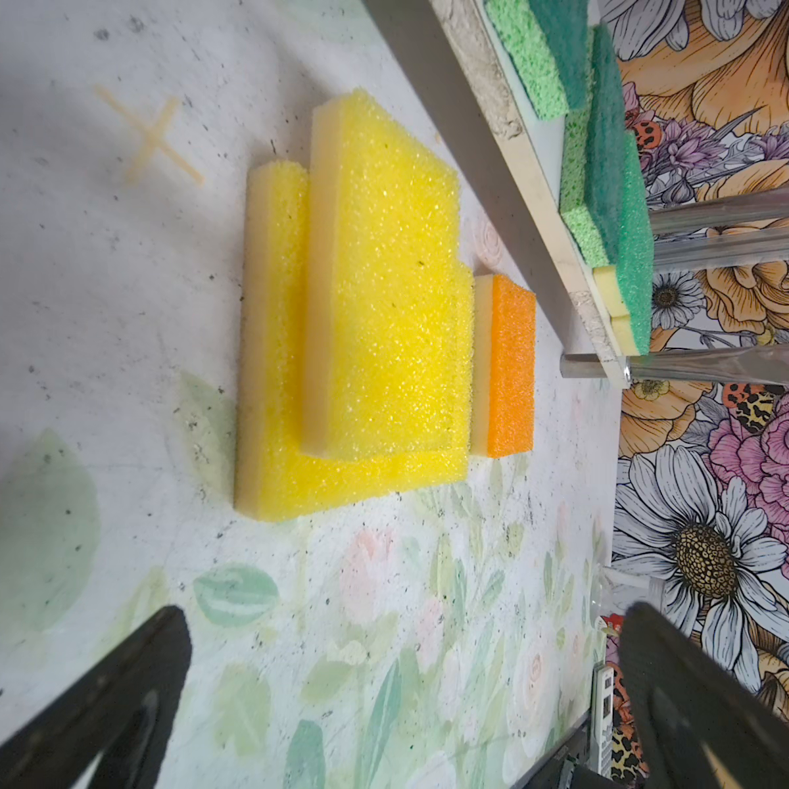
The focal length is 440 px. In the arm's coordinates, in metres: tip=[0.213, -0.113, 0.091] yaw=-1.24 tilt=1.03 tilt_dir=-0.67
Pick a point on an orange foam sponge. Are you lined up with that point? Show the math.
Orange foam sponge: at (504, 302)
Going straight down, the gripper lands at: (187, 552)
Error right in the image ≈ 0.208 m
Error up in the image ≈ 0.103 m
Image right, in the arm's axes = (cos(yaw), sin(yaw)) = (cos(-1.24), sin(-1.24)) = (0.325, -0.946)
Image up, in the arm's axes = (-sin(yaw), cos(yaw)) = (0.946, 0.325)
Move = error right × image right + error up × image up = 0.208 × (0.325, -0.946) + 0.103 × (0.946, 0.325) = (0.165, -0.163) m
Target = tip + move = (0.213, -0.113) + (0.165, -0.163) = (0.378, -0.276) m
Distance to move = √(0.165² + (-0.163)²) = 0.232 m
Lined up (within 0.02 m)? 0.232 ≥ 0.02, so no
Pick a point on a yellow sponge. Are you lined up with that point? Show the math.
Yellow sponge: at (381, 382)
Going straight down, the gripper lands at: (187, 552)
Error right in the image ≈ 0.045 m
Error up in the image ≈ 0.051 m
Image right, in the arm's axes = (cos(yaw), sin(yaw)) = (cos(-1.24), sin(-1.24)) = (0.325, -0.946)
Image up, in the arm's axes = (-sin(yaw), cos(yaw)) = (0.946, 0.325)
Move = error right × image right + error up × image up = 0.045 × (0.325, -0.946) + 0.051 × (0.946, 0.325) = (0.063, -0.026) m
Target = tip + move = (0.213, -0.113) + (0.063, -0.026) = (0.276, -0.139) m
Distance to move = √(0.063² + (-0.026)²) = 0.068 m
Lined up (within 0.02 m)? 0.068 ≥ 0.02, so no
